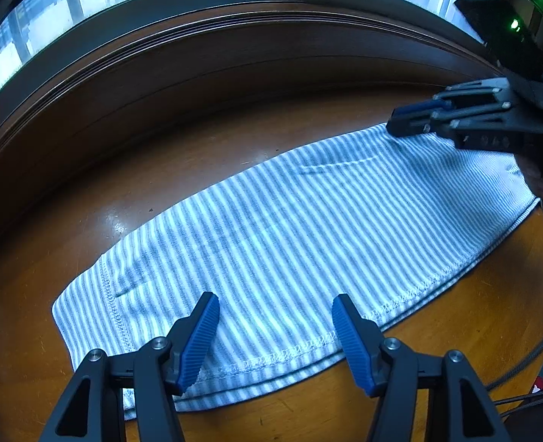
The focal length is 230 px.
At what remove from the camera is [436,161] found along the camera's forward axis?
0.546ft

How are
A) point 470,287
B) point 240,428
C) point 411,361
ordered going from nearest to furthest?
point 411,361 → point 240,428 → point 470,287

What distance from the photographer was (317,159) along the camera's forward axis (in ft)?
0.552

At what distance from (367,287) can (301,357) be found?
5.9 cm

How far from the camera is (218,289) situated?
0.437 feet

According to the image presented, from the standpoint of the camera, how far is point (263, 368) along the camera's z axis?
110mm

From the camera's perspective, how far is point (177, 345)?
77mm

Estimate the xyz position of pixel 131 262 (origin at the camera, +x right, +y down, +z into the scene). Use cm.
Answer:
(-9.4, 2.6, 13.4)

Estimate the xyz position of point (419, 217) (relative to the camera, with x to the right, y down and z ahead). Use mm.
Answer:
(116, -4, 156)

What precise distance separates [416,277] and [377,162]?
0.316ft

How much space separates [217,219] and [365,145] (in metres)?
0.132

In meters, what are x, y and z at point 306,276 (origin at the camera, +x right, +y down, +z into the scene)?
(0.021, 0.034, 0.138)

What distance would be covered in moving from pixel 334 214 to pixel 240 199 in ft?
0.209

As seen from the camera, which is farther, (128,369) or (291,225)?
(291,225)

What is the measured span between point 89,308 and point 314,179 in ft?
0.627

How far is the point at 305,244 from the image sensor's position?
0.147 metres

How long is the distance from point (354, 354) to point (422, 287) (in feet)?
0.269

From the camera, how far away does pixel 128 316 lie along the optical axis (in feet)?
0.402

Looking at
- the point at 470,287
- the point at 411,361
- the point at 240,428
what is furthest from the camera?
the point at 470,287

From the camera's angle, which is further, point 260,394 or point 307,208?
point 307,208

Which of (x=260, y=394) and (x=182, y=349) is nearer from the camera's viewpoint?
(x=182, y=349)

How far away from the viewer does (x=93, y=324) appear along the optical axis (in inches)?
4.54

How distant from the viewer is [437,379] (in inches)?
2.19
